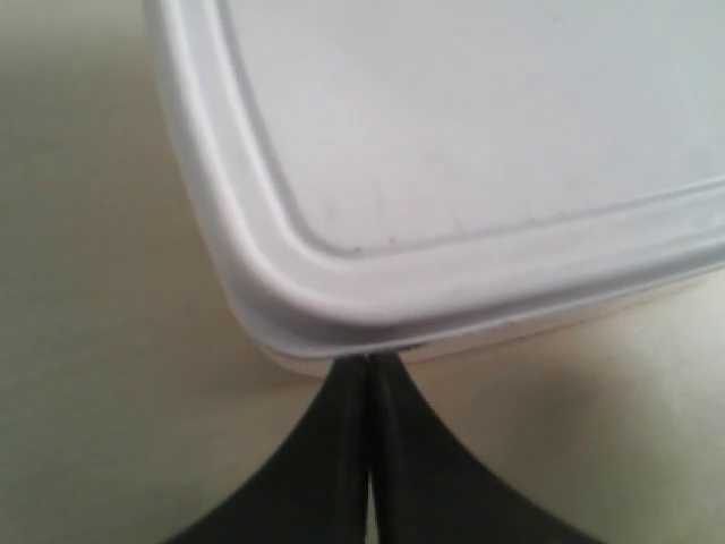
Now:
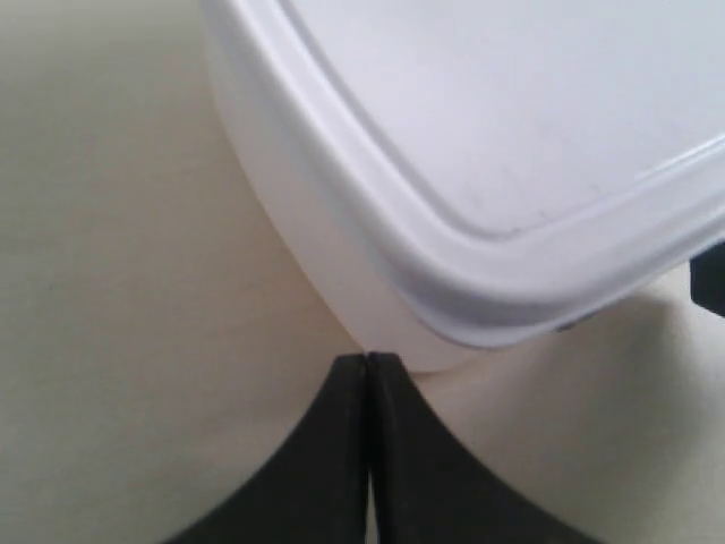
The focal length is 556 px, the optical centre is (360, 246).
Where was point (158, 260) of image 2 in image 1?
[107, 180]
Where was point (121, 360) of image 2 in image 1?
[72, 267]
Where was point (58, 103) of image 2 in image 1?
[16, 40]
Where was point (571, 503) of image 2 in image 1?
[480, 392]
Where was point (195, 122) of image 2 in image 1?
[144, 58]
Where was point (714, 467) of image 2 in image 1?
[617, 365]
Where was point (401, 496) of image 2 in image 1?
on the gripper
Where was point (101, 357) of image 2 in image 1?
[54, 263]
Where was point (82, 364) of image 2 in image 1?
[36, 269]
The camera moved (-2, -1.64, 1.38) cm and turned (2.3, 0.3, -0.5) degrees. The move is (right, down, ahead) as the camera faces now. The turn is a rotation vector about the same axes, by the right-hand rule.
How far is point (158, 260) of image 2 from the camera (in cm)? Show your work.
Same point in image 1: (107, 180)
Lens distortion: small
Without the rotation = (107, 180) rotated by (-2.3, -0.3, 0.5) degrees = (105, 200)
Shift in y = 200 − 260 = -60 px
Pixels from centre = 200 − 246 = -46 px
Depth = (focal length × move down − pixels from centre × move ahead) / shift = (556 × (-1.64) − (-46) × 1.38) / (-60) = (-911.84 − (-63.48)) / (-60) = -848.36 / (-60) = 14.1 cm
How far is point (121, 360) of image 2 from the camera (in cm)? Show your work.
Same point in image 1: (72, 267)
Lens distortion: small
Without the rotation = (72, 267) rotated by (-2.3, -0.3, 0.5) degrees = (67, 287)
Shift in y = 287 − 360 = -73 px
Pixels from centre = 287 − 246 = 41 px
Depth = (focal length × move down − pixels from centre × move ahead) / shift = (556 × (-1.64) − 41 × 1.38) / (-73) = (-911.84 − 56.58) / (-73) = -968.42 / (-73) = 13.3 cm
